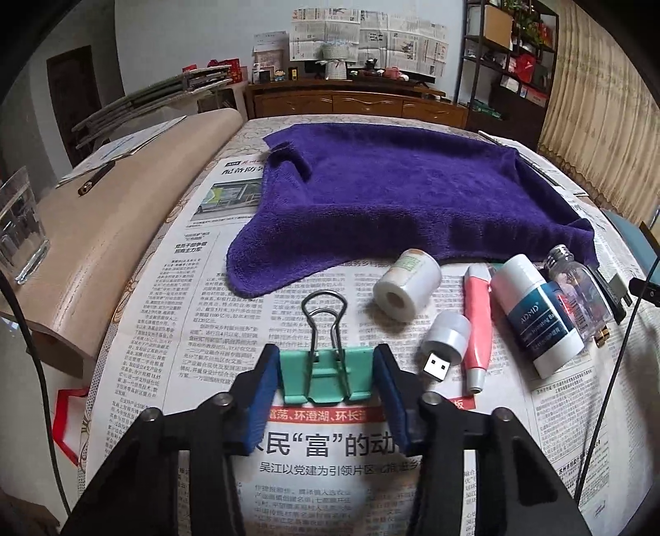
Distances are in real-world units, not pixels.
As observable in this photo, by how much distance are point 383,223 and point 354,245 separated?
0.02m

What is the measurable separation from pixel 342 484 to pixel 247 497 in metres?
0.04

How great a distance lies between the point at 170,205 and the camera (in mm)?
222

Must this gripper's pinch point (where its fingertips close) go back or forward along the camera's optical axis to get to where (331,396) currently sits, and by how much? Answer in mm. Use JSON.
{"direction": "back", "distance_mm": 21}

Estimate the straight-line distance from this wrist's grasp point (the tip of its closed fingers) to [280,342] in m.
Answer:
0.03

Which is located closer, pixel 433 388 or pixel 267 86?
pixel 433 388

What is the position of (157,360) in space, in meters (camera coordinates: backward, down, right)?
(-0.123, 0.044, -0.101)

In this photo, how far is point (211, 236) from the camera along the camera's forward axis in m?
0.19

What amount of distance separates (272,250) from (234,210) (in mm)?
92

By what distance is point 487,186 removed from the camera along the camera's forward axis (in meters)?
0.24

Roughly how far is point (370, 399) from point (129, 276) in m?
0.20

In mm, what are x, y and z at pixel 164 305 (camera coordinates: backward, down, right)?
(-147, 13, -110)

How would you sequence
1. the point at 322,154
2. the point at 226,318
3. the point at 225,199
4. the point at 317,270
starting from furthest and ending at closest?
the point at 322,154, the point at 225,199, the point at 317,270, the point at 226,318

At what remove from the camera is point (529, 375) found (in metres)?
0.11

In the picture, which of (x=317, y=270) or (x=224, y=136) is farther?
(x=224, y=136)

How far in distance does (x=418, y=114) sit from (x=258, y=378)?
7.394 feet

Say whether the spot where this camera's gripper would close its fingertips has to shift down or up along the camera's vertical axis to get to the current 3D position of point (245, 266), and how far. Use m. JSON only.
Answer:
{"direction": "up", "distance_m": 0.048}

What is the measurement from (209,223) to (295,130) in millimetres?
155

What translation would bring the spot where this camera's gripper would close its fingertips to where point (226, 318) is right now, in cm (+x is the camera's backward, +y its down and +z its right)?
(-1.1, -1.6, -5.9)

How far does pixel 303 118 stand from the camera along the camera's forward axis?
0.43 meters

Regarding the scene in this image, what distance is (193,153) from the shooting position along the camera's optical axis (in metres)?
0.26

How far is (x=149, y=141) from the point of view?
283mm

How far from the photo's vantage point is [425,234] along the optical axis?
14.9 centimetres

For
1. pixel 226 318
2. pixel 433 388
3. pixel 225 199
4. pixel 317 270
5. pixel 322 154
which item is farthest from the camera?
pixel 322 154

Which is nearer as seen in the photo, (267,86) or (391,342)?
(391,342)

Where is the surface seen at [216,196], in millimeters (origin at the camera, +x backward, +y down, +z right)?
(-233, -94, -113)

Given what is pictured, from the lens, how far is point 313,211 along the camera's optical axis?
14.7cm
